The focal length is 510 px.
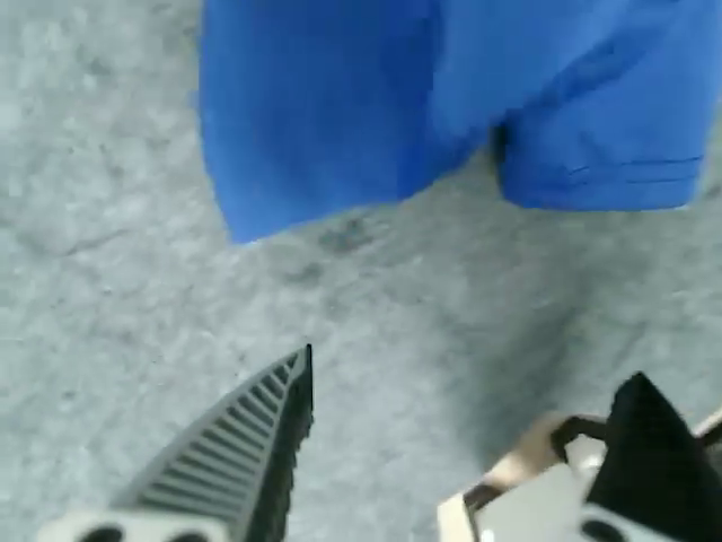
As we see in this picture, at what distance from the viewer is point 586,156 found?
0.521 feet

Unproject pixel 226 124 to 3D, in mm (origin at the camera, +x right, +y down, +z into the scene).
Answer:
(-48, -53, 184)

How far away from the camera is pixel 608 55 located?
14.6 centimetres

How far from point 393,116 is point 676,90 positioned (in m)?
0.09

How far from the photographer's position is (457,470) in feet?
0.77

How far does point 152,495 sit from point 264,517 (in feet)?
0.06

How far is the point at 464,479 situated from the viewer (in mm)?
237

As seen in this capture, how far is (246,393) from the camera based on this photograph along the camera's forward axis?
105mm

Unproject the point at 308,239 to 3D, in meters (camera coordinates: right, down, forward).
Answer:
(-0.021, -0.013, 0.209)

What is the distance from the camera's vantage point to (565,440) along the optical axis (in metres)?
0.24

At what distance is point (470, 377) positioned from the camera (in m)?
0.23

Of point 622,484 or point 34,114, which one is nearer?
point 622,484

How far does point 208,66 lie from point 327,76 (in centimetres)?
4.4

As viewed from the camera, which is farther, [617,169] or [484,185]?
[484,185]

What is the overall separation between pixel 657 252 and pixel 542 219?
0.163ft

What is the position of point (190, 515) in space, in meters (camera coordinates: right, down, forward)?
(-0.025, 0.037, 0.077)

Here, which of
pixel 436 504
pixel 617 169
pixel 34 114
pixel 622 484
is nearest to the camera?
pixel 622 484

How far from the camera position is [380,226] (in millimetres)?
207

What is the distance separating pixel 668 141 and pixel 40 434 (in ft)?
0.94

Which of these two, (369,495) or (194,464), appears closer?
(194,464)

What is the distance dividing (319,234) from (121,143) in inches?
3.34

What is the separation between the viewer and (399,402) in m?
0.23

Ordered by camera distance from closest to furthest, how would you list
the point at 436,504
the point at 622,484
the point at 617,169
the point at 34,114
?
the point at 622,484
the point at 617,169
the point at 34,114
the point at 436,504
